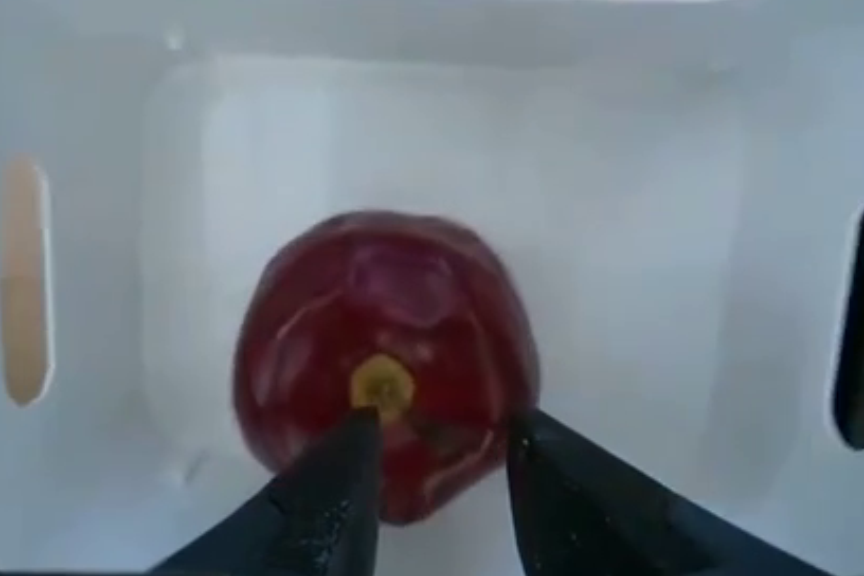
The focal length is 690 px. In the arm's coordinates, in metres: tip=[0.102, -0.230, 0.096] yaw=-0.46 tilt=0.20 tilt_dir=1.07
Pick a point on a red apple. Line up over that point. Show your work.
Red apple: at (386, 365)
Spot straight below the gripper: (427, 388)
Gap right in the image ≈ -0.008 m
Gap up in the image ≈ 0.005 m
Image right, in the arm's axes = (cos(yaw), sin(yaw)) = (cos(-0.46), sin(-0.46)) = (0.896, -0.444)
Image up, in the arm's axes = (-sin(yaw), cos(yaw)) = (0.444, 0.896)
Move = gap right × image right + gap up × image up = -0.008 × (0.896, -0.444) + 0.005 × (0.444, 0.896) = (-0.005, 0.008) m
New position = tip + move = (0.102, -0.230) + (-0.005, 0.008) = (0.097, -0.222) m
Distance to move = √((-0.005)² + 0.008²) = 0.009 m
Lined up to begin with (within 0.02 m)? 0.009 < 0.02, so yes
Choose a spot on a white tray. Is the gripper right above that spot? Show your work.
White tray: at (117, 51)
Spot straight below the gripper: (427, 388)
Gap right in the image ≈ -0.082 m
Gap up in the image ≈ 0.079 m
Image right, in the arm's axes = (cos(yaw), sin(yaw)) = (cos(-0.46), sin(-0.46)) = (0.896, -0.444)
Image up, in the arm's axes = (-sin(yaw), cos(yaw)) = (0.444, 0.896)
Move = gap right × image right + gap up × image up = -0.082 × (0.896, -0.444) + 0.079 × (0.444, 0.896) = (-0.038, 0.107) m
New position = tip + move = (0.102, -0.230) + (-0.038, 0.107) = (0.064, -0.123) m
Distance to move = √((-0.038)² + 0.107²) = 0.114 m
Lined up (within 0.02 m)? 0.114 ≥ 0.02, so no
